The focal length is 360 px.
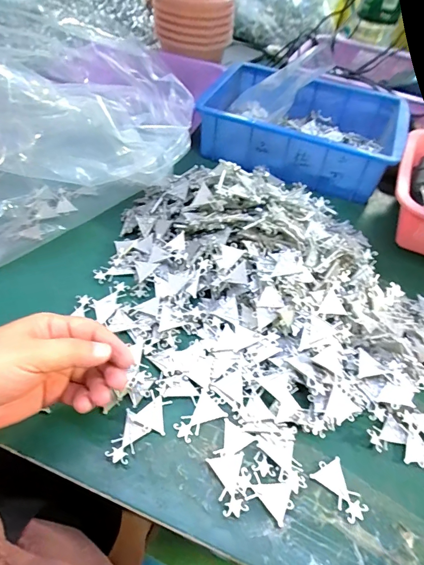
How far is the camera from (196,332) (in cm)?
37.4

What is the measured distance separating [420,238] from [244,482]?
14.11 inches

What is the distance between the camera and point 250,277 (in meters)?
0.374

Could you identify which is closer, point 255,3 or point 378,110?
point 378,110

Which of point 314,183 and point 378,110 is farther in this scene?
point 378,110

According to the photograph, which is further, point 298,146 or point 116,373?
point 298,146

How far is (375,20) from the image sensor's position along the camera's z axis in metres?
0.866

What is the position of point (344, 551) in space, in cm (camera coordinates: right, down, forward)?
(9.7, 19.8, 26.7)

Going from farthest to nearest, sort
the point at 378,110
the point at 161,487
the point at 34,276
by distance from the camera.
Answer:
the point at 378,110 → the point at 34,276 → the point at 161,487

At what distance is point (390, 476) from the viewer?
0.302 meters

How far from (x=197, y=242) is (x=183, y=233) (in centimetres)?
2.4

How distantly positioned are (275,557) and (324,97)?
64.5cm

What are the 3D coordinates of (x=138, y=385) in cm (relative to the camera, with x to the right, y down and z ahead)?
(-6.6, 9.3, 32.7)

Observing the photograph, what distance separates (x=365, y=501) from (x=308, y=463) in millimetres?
49

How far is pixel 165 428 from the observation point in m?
0.310

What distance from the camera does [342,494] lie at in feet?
0.945

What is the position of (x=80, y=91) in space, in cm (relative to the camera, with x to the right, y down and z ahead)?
(-19.0, -27.5, 52.2)

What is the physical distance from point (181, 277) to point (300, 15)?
868 mm

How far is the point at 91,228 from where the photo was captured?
1.515ft

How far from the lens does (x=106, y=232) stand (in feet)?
1.500

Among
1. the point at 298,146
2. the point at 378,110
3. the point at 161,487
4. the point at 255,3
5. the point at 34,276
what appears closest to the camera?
the point at 161,487

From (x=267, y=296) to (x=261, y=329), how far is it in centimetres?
3.2

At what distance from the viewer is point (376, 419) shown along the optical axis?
0.323 meters
